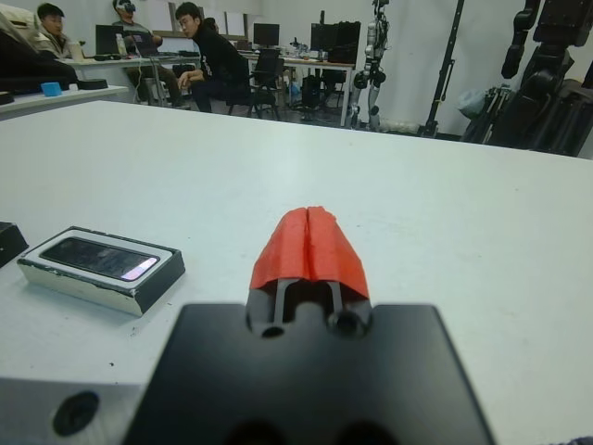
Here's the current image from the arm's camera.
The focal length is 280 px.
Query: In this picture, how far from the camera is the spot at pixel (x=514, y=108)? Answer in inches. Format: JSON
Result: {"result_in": 53.4}
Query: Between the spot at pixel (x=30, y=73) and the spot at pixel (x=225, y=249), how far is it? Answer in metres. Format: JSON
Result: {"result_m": 1.148}
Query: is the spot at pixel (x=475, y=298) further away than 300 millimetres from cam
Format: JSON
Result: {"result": false}
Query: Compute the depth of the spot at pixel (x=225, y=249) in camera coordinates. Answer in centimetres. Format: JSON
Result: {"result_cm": 24.6}
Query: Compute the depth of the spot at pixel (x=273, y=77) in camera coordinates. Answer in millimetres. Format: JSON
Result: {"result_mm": 2432}
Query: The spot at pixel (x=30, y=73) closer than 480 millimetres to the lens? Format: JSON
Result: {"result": false}
